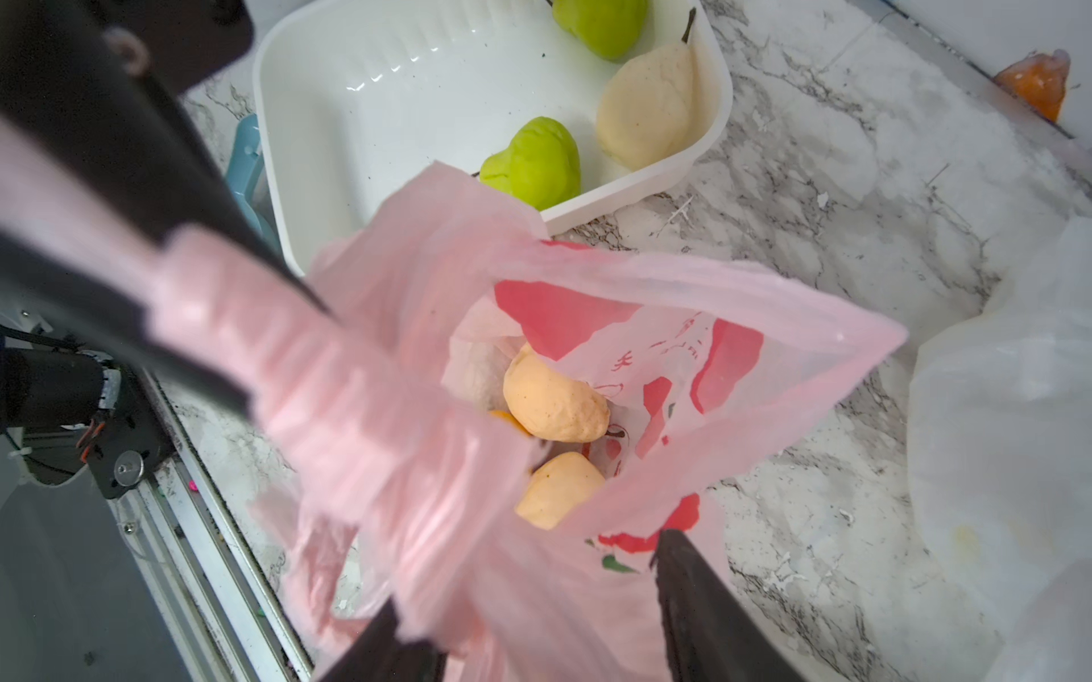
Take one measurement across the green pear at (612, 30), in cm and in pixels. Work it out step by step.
Actual size ≈ 6.7 cm
Opposite edges: (566, 30), (641, 30)
Size in the image = 641 − 566 = 75 px
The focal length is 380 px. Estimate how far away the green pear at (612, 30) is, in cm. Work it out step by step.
Depth = focal length × actual size ÷ size in the image = 380 × 6.7 ÷ 75 = 33.9 cm
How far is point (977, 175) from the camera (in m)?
0.305
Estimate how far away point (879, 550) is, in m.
0.277
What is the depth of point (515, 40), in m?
0.372
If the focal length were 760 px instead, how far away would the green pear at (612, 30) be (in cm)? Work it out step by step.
Depth = focal length × actual size ÷ size in the image = 760 × 6.7 ÷ 75 = 67.9 cm
